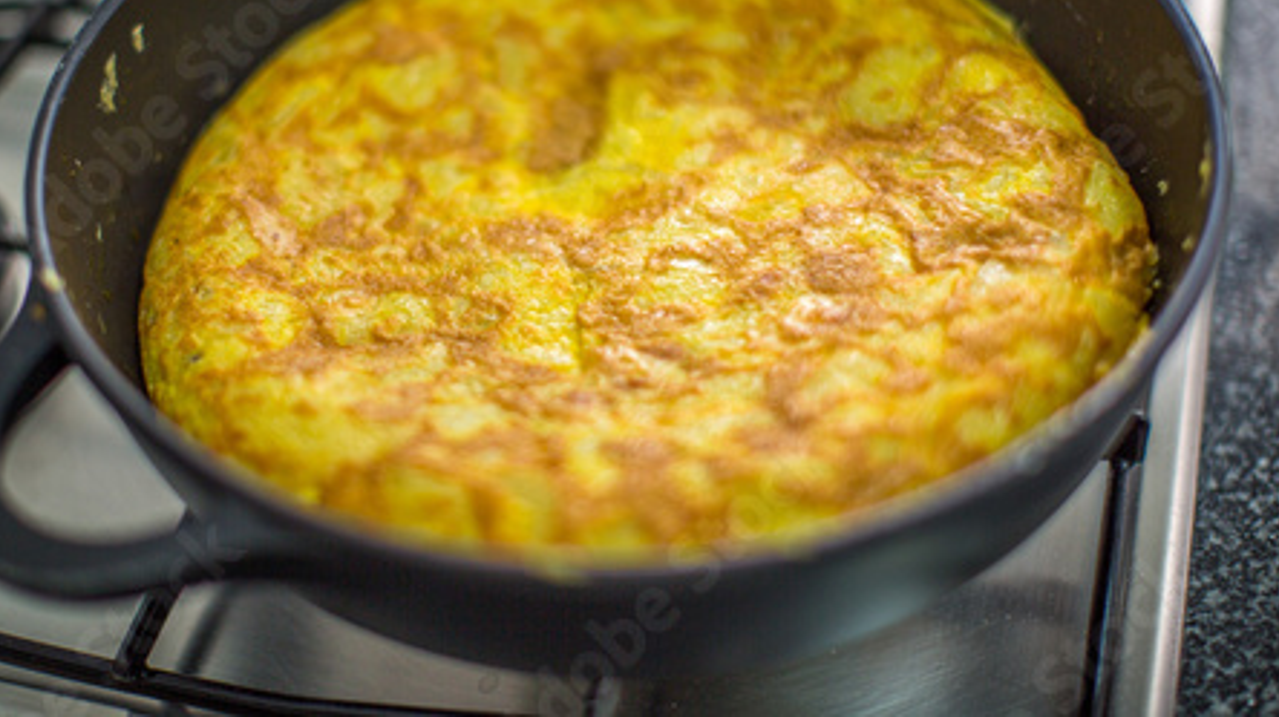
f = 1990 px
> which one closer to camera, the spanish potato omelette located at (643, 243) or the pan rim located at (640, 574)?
the pan rim
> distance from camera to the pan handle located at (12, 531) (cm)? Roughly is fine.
43cm
